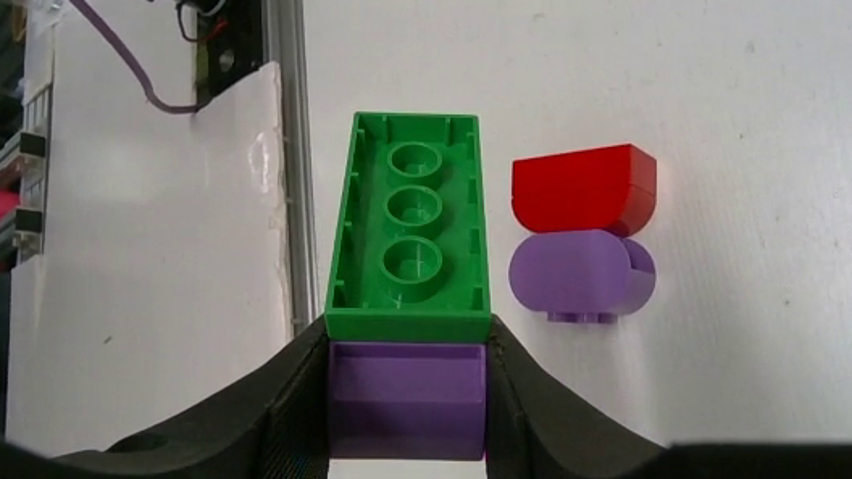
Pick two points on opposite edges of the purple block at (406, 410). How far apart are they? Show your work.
Physical span ~ 2.3 cm
Endpoints: (406, 344), (406, 458)
Span in the image = 458 - 344 = 114 px
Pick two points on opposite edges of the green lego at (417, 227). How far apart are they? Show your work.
Physical span ~ 3.3 cm
Endpoints: (338, 226), (485, 229)
Span in the image = sqrt((485 - 338)**2 + (229 - 226)**2) = 147 px
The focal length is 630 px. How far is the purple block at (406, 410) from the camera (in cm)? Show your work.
Distance from the camera = focal length * physical span / span in the image = 630 * 2.3 / 114 = 12.7 cm
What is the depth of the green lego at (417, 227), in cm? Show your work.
Distance from the camera = focal length * physical span / span in the image = 630 * 3.3 / 147 = 14.1 cm
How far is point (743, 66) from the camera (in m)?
0.29
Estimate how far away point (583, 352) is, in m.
0.32
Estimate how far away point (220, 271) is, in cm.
53.5
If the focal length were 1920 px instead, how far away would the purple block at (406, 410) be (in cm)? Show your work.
Distance from the camera = focal length * physical span / span in the image = 1920 * 2.3 / 114 = 38.7 cm
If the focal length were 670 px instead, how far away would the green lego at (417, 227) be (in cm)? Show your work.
Distance from the camera = focal length * physical span / span in the image = 670 * 3.3 / 147 = 15.0 cm
